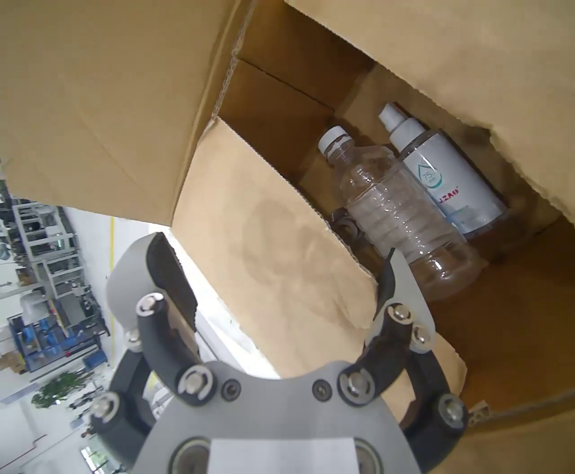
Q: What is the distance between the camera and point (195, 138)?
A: 169 mm or so.
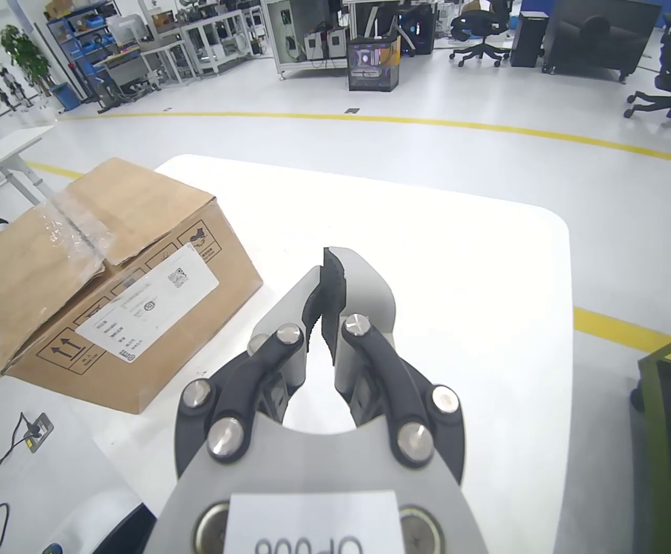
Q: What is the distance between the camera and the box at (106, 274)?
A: 231 mm or so.
